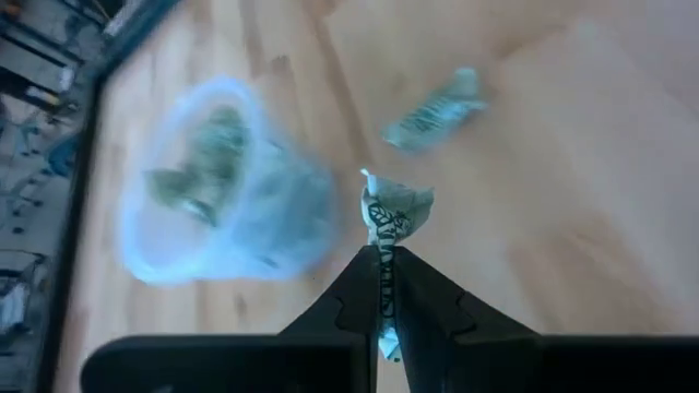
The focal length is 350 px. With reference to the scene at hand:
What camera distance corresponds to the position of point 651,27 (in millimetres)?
153

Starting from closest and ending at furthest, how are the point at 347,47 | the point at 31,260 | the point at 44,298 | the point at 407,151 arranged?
the point at 407,151 < the point at 347,47 < the point at 44,298 < the point at 31,260

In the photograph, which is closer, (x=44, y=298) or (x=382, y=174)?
(x=382, y=174)

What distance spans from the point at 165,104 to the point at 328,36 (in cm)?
24.6

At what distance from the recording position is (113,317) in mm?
335

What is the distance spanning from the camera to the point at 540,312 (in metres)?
0.144

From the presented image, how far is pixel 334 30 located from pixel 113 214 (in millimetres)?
330

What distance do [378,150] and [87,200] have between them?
44.3 cm

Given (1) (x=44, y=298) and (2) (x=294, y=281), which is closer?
(2) (x=294, y=281)

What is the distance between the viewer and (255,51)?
340 mm

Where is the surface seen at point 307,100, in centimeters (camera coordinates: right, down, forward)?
(-3.5, -7.6, 27.1)

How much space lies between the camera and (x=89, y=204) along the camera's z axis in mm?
457

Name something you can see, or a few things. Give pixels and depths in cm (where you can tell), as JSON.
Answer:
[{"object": "crumpled green-and-white packet", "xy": [393, 213]}, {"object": "cup", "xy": [213, 180], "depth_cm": 16.8}]

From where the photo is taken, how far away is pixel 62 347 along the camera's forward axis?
0.373 meters

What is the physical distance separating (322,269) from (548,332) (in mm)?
121

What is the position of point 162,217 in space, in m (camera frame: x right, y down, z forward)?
(-0.107, 0.010, 0.197)

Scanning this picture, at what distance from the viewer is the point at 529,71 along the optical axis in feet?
0.585

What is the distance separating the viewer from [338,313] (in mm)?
65
